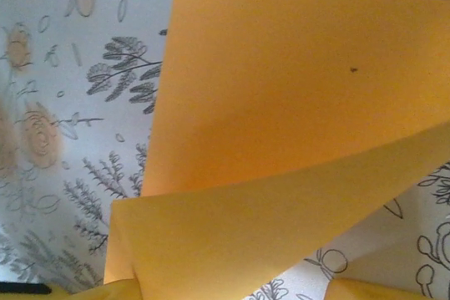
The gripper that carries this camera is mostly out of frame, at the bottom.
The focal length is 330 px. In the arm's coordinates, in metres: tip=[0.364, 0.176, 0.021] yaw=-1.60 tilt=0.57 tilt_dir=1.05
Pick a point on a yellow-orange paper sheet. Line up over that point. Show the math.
Yellow-orange paper sheet: pixel (317, 90)
Where the gripper would land: (239, 293)
Offset right in the picture ≈ 0.019 m
Offset up in the picture ≈ 0.056 m
Picture right, in the arm's axes = (cos(yaw), sin(yaw)) = (cos(-1.60), sin(-1.60)) = (-0.029, -1.000)
Picture up, in the arm's axes = (-sin(yaw), cos(yaw)) = (1.000, -0.029)
Move = offset right * picture right + offset up * picture up = 0.019 * (-0.029, -1.000) + 0.056 * (1.000, -0.029) = (0.055, -0.021) m
Target = tip + move = (0.364, 0.176) + (0.055, -0.021) = (0.419, 0.155) m
Distance to move = sqrt(0.055^2 + (-0.021)^2) = 0.059 m
Lined up already (within 0.02 m)? 0.059 >= 0.02, so no
